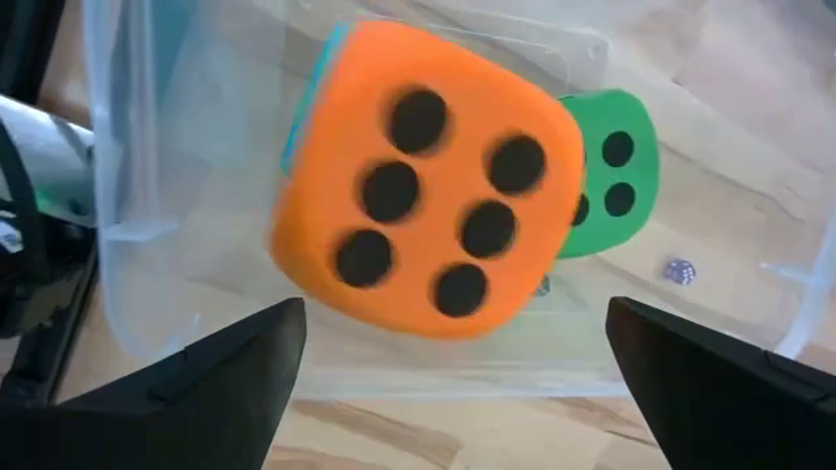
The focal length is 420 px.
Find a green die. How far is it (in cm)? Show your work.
Position in the image: (617, 201)
Endpoints: (609, 247), (610, 91)
Size in pixels = √((610 - 609)² + (247 - 91)²) = 156 px
Physical size ≈ 7.7 cm
Depth = focal length · physical size / size in pixels = 420 · 7.7 / 156 = 20.7 cm
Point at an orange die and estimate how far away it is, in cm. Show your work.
Position in the image: (427, 201)
Endpoints: (298, 135), (559, 247)
Size in pixels = √((559 - 298)² + (247 - 135)²) = 284 px
Physical size ≈ 7.8 cm
Depth = focal length · physical size / size in pixels = 420 · 7.8 / 284 = 11.5 cm
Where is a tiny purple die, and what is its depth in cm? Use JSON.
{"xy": [681, 272], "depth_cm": 33.3}
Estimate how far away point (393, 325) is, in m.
0.12
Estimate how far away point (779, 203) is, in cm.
33.3
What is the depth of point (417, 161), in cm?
10.8
